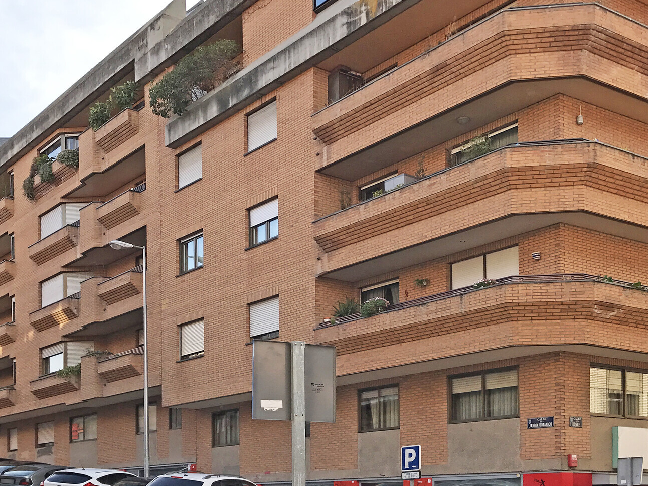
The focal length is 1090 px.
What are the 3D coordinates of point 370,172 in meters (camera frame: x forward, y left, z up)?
(29.53, -1.26, 1.91)

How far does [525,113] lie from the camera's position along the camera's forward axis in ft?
81.6

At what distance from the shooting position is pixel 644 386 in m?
25.1

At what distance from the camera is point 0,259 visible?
5528 centimetres

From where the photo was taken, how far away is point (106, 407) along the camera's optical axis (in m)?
42.6

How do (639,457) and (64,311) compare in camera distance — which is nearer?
(639,457)

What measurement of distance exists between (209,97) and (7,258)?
2216 cm

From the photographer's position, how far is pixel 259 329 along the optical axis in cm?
3107

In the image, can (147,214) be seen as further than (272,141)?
Yes

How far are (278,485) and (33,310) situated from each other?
1941 cm

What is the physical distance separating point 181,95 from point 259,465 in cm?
1194

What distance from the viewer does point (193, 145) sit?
35.2 meters

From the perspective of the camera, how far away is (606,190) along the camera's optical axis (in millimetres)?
23323

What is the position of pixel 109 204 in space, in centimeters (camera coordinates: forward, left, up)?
(3979, 783, 141)

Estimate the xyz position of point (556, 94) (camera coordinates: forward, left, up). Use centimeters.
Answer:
(2400, -517, 330)

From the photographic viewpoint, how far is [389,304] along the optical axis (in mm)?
27952

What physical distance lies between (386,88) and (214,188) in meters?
8.77

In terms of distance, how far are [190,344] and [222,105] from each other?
7.61m

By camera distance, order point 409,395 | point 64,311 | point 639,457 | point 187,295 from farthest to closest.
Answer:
point 64,311 → point 187,295 → point 409,395 → point 639,457

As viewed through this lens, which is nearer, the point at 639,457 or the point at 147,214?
the point at 639,457

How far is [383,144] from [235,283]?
24.2 feet

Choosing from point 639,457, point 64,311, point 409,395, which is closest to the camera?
point 639,457

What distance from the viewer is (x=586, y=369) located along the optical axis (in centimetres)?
2368
